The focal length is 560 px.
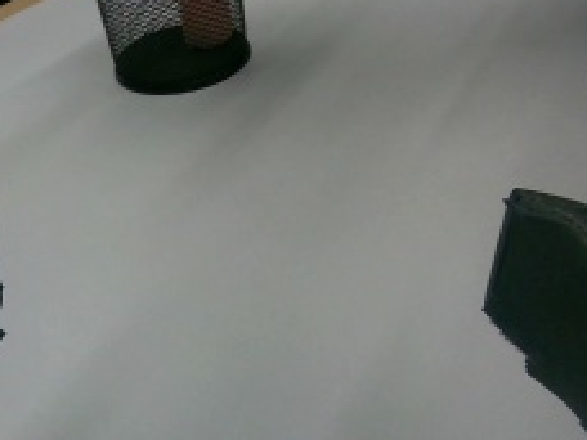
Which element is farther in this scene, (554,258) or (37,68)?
(37,68)

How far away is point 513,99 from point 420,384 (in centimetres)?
17.0

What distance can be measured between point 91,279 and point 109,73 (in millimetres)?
184

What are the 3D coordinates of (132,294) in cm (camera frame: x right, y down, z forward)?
(-5.9, 2.7, 19.7)

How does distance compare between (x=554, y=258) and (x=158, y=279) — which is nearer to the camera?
(x=554, y=258)

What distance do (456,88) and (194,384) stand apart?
7.98 inches

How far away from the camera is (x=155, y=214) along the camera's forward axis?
23.1 cm

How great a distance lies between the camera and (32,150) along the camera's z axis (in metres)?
0.277

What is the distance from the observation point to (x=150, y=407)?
0.531 feet

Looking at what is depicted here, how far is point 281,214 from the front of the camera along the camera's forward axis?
226 mm

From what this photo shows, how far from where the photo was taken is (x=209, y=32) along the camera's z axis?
310 mm

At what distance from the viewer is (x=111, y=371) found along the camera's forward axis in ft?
0.563

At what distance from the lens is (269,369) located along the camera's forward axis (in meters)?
0.171

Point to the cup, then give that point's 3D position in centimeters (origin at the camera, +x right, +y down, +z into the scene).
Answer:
(173, 3), at (-6.3, -11.3, 28.9)

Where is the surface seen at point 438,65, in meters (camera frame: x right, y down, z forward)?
(0.075, -0.082, 0.314)

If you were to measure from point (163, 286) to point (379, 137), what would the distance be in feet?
0.407

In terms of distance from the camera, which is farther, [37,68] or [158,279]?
[37,68]

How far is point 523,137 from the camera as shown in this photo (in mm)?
258
